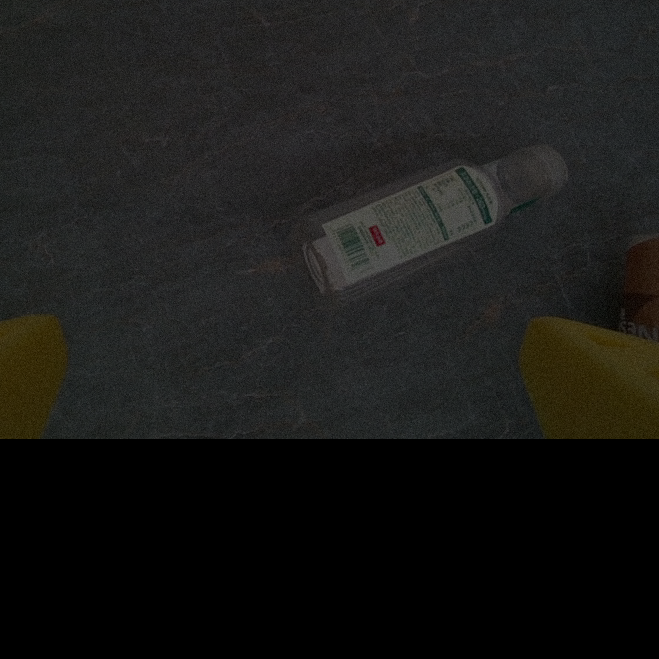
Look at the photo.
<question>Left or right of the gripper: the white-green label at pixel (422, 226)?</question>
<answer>Right.</answer>
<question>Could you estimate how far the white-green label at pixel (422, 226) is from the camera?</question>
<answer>0.279 m.</answer>
